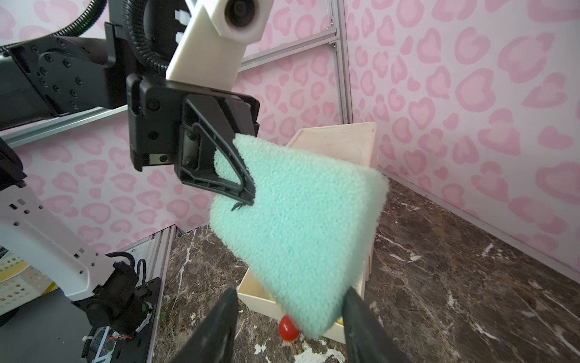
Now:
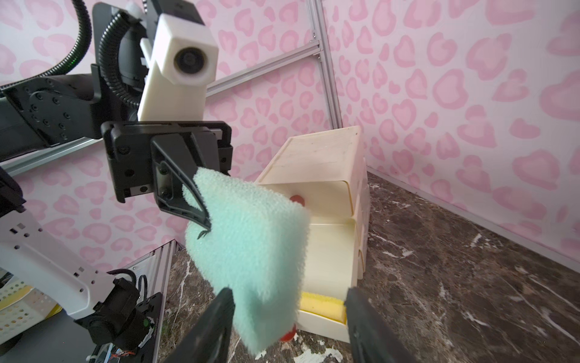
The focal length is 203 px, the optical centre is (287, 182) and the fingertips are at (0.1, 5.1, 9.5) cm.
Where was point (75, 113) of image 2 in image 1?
[87, 79]
